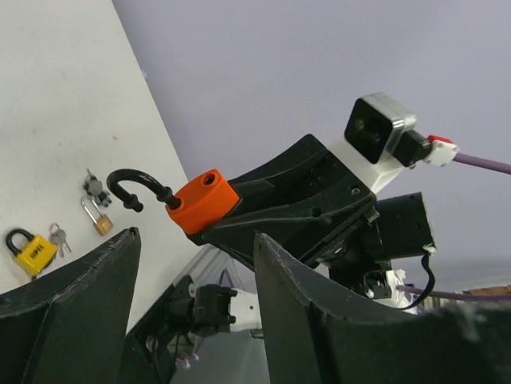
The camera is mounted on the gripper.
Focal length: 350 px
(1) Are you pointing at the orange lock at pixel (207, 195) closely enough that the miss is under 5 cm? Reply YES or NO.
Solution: YES
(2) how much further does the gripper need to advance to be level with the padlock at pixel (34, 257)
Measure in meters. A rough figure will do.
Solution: approx. 0.15 m
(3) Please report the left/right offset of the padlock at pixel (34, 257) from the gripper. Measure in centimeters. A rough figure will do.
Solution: left: 23 cm
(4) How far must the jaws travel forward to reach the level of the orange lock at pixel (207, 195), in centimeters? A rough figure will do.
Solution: approx. 5 cm
